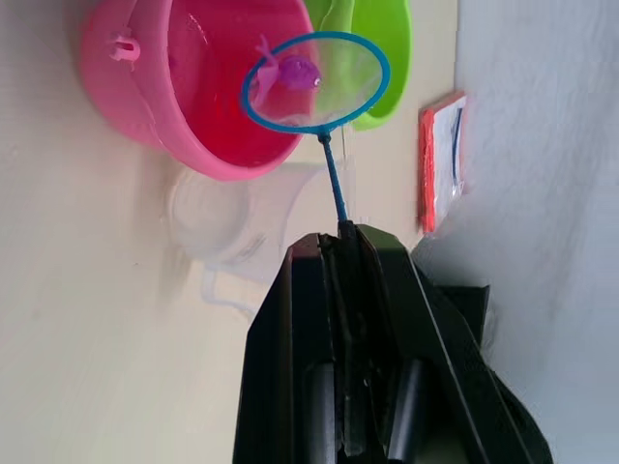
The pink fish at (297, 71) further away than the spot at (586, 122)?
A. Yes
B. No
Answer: B
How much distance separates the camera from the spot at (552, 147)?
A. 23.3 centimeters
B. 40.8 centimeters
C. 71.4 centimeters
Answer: C
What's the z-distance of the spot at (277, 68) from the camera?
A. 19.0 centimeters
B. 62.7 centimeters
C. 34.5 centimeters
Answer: A
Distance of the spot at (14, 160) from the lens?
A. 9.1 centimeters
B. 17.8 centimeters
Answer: B
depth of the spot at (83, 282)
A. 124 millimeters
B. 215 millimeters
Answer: B
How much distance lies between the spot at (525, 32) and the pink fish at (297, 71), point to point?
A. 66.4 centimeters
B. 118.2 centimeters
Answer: A
